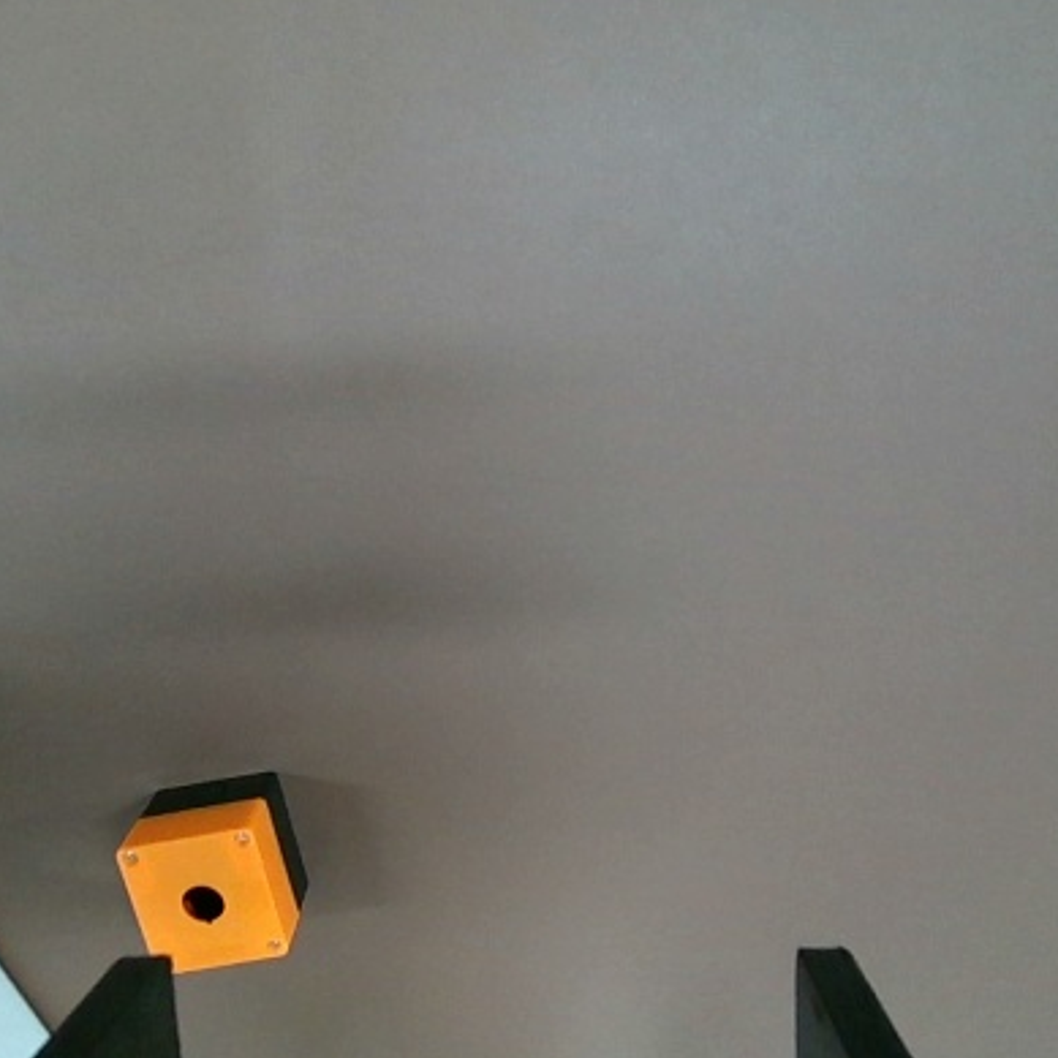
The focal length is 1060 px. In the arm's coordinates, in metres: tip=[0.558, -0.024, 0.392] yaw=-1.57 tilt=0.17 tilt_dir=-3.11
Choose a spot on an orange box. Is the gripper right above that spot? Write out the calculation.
Orange box: pixel (213, 871)
Going straight down, the gripper lands at: (521, 479)
Error right in the image ~ -0.162 m
Error up in the image ~ -0.190 m
Image right, in the arm's axes = (cos(yaw), sin(yaw)) = (cos(-1.57), sin(-1.57)) = (0.001, -1.000)
Image up, in the arm's axes = (-sin(yaw), cos(yaw)) = (1.000, 0.001)
Move = error right * image right + error up * image up = -0.162 * (0.001, -1.000) + (-0.190) * (1.000, 0.001) = (-0.190, 0.162) m
New position = tip + move = (0.558, -0.024) + (-0.190, 0.162) = (0.368, 0.138) m
Length of the move = sqrt((-0.190)**2 + 0.162**2) = 0.250 m
Lined up (within 0.02 m)? 0.250 >= 0.02, so no
